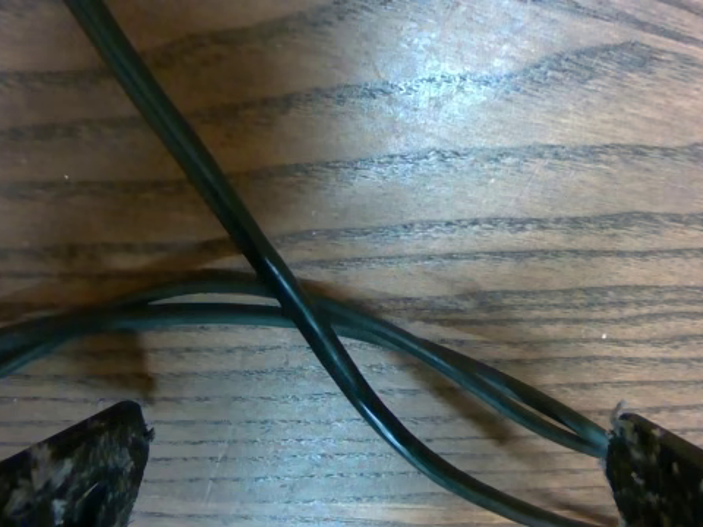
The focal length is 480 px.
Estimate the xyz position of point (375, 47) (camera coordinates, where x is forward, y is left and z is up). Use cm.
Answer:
(8.8, -0.5, 4.0)

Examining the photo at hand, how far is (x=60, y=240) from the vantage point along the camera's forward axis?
0.09 metres

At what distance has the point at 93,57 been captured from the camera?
0.279 ft

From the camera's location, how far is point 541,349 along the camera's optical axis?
0.367 feet

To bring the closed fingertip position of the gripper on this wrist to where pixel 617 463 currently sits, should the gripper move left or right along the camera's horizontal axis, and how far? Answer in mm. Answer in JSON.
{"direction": "right", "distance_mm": 47}

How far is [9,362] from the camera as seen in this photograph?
3.92 inches

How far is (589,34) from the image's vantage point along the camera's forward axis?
0.299 feet

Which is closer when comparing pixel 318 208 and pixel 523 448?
pixel 318 208

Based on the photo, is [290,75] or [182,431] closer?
[290,75]

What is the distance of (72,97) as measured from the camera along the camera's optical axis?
8.7 centimetres

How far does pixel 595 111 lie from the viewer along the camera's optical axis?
9.6 cm

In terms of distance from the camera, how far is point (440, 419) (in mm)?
115

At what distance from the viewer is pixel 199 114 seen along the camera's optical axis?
3.52 inches

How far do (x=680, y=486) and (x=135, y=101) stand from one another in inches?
4.40

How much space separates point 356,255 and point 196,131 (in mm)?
39

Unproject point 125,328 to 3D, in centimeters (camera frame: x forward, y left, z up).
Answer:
(10.0, 4.6, -1.3)

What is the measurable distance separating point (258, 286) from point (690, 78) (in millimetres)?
101

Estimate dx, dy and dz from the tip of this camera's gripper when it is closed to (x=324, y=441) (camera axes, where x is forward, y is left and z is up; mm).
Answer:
(19, 12, -8)

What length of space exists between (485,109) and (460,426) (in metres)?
0.07

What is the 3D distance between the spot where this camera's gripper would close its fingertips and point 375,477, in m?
0.03

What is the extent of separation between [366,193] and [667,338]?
0.281ft

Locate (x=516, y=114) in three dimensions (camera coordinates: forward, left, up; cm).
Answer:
(9.5, -3.4, 3.0)

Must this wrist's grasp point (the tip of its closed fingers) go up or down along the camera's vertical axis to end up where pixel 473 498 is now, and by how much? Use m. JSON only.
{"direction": "down", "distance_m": 0.028}

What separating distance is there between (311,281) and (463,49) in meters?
0.06

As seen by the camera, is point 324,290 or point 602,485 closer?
point 324,290
